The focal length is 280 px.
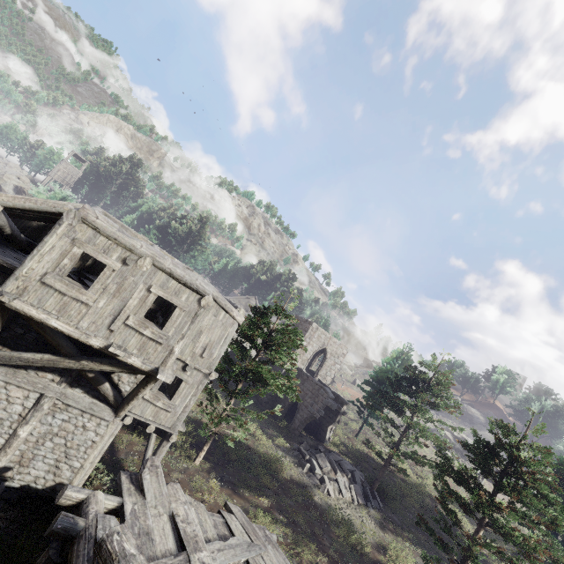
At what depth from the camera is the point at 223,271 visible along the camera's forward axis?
71.0m

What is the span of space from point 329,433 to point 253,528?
66.4ft

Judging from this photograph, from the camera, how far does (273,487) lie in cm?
1577

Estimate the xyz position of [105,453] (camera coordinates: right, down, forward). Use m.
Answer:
(-8.25, 8.00, 13.16)

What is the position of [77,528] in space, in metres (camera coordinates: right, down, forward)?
(-3.28, 3.94, 4.51)

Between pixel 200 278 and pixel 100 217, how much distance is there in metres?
3.38

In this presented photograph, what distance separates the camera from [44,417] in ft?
31.7

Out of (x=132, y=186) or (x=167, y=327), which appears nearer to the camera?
(x=167, y=327)

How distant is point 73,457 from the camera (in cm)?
1007

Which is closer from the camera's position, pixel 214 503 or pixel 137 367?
pixel 137 367

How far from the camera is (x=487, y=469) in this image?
1277 centimetres

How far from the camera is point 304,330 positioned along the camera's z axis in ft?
95.3

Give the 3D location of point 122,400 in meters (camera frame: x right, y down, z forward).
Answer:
(-5.88, 4.36, 10.37)

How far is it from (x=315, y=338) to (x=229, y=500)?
57.6ft

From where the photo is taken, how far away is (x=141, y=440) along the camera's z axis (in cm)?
1510

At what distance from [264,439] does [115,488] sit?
1201cm

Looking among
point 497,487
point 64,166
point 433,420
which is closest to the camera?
point 497,487

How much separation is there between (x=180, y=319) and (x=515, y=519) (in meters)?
14.1

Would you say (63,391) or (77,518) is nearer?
(77,518)

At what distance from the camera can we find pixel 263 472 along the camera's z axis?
16812mm

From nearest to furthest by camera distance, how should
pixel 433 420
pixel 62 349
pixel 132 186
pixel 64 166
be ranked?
pixel 62 349
pixel 433 420
pixel 64 166
pixel 132 186

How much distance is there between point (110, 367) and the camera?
29.4ft

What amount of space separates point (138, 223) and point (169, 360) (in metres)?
64.1
